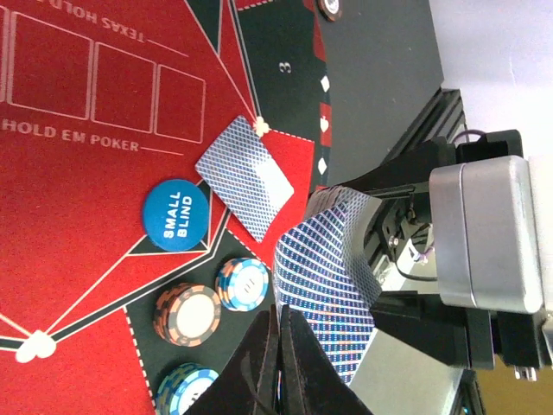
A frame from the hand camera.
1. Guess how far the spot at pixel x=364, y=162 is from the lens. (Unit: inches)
About 15.9 in.
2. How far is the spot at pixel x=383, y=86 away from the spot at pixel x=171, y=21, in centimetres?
About 29.7 cm apart.
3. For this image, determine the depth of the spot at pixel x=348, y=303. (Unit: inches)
Depth: 6.2 in.
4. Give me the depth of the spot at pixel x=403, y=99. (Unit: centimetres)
Roughly 47.7 cm.
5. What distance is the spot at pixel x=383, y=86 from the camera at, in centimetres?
About 43.4 cm from the camera.
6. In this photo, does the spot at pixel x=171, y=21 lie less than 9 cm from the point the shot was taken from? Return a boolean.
False
